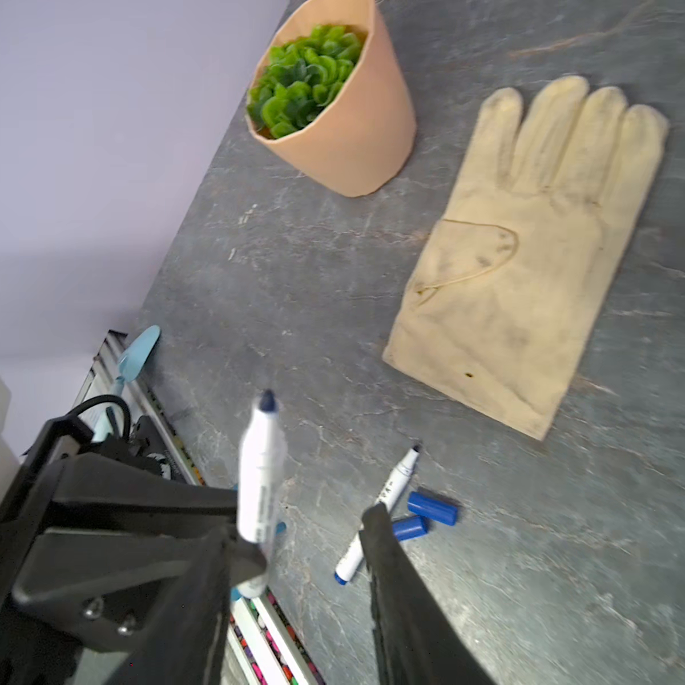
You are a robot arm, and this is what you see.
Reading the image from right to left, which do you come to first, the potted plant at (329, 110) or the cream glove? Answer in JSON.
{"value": "the cream glove"}
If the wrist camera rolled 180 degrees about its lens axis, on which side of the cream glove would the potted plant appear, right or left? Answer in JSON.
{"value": "right"}
